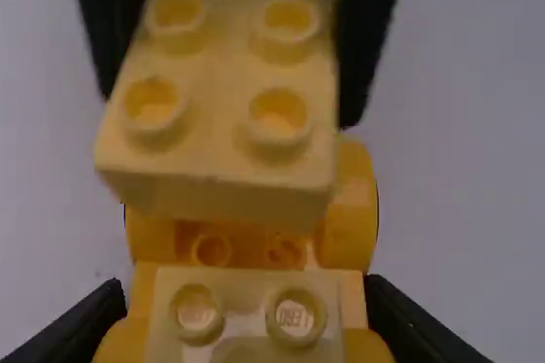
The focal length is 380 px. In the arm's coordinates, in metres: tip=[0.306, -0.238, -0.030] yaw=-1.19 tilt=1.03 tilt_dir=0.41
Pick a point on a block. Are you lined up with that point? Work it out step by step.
Block: pixel (216, 128)
Spot straight below the gripper: (244, 298)
Offset right in the image ≈ -0.001 m
Offset up in the image ≈ 0.009 m
Image right, in the arm's axes = (cos(yaw), sin(yaw)) = (cos(-1.19), sin(-1.19)) = (0.372, -0.928)
Image up, in the arm's axes = (-sin(yaw), cos(yaw)) = (0.928, 0.372)
Move = offset right * image right + offset up * image up = -0.001 * (0.372, -0.928) + 0.009 * (0.928, 0.372) = (0.008, 0.004) m
Goal = tip + move = (0.306, -0.238) + (0.008, 0.004) = (0.314, -0.234) m
Distance to move = sqrt(0.008^2 + 0.004^2) = 0.009 m
Lined up (within 0.02 m)? 0.009 < 0.02, so yes
